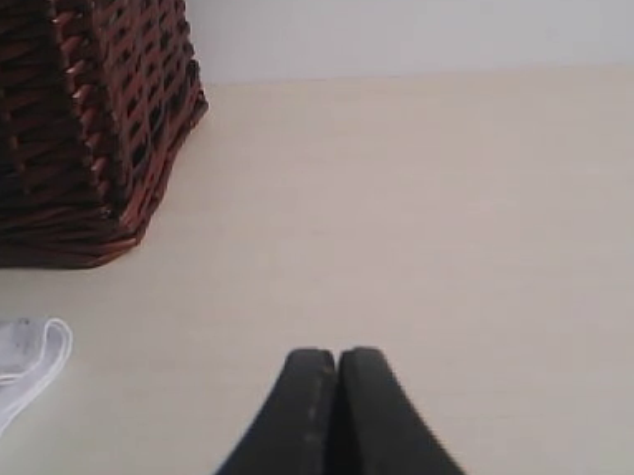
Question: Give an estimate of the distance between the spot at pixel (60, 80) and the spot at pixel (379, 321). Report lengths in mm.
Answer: around 208 millimeters

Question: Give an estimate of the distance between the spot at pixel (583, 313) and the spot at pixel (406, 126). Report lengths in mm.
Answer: around 224 millimeters

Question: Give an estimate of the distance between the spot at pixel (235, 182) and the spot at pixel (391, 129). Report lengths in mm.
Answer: around 123 millimeters

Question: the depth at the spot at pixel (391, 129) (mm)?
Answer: around 584 millimeters

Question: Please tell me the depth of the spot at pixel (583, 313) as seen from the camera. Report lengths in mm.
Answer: around 409 millimeters

